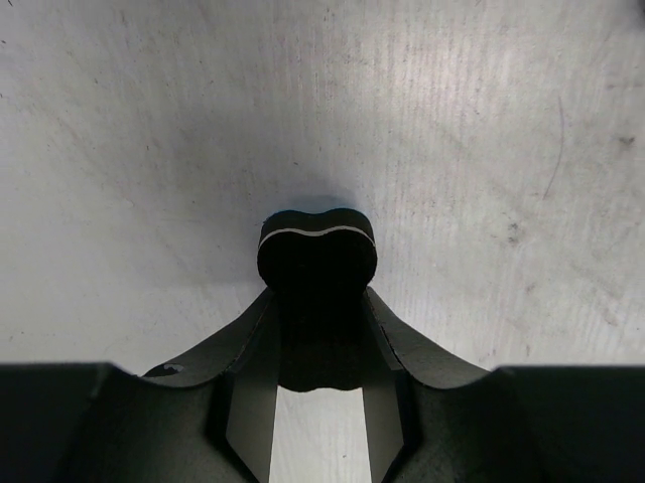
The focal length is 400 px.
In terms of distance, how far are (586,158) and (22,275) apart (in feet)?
0.719

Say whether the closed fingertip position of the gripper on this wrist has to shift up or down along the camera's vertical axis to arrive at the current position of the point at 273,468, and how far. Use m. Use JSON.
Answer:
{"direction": "down", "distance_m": 0.038}

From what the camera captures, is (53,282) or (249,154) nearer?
(249,154)

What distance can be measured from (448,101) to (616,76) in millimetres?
55

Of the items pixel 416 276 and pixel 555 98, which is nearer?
pixel 555 98

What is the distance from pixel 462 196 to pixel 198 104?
98 mm

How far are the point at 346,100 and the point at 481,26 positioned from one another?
46mm

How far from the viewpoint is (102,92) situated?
12.6 cm

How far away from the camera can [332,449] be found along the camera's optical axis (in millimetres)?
210

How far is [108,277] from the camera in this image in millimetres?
158

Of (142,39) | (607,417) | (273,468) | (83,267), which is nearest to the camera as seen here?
(607,417)

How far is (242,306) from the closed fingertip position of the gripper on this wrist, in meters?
0.037

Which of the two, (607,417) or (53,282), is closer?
(607,417)

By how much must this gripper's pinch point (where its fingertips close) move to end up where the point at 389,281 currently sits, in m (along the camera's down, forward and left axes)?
(-0.003, 0.013, -0.028)

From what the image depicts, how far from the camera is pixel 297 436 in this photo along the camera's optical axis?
8.06 inches

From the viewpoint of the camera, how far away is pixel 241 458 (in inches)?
2.79

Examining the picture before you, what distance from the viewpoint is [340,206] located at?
147mm

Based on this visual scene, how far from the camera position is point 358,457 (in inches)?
8.46

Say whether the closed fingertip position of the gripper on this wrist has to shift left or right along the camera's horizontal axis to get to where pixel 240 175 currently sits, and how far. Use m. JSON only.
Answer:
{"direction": "left", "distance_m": 0.028}

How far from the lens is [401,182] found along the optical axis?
0.467 ft

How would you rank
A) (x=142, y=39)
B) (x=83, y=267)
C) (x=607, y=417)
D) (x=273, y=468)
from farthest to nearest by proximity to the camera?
(x=83, y=267)
(x=142, y=39)
(x=273, y=468)
(x=607, y=417)

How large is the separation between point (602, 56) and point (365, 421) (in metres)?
0.133

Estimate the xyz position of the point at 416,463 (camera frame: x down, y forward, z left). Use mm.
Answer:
(31, 57, -13)

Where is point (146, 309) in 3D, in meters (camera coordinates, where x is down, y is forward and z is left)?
(0.026, 0.165, 0.074)

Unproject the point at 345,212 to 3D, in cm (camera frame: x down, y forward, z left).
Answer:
(-1.2, 13.6, -0.7)

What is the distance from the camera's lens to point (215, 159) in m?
0.136

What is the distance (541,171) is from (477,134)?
1.15 inches
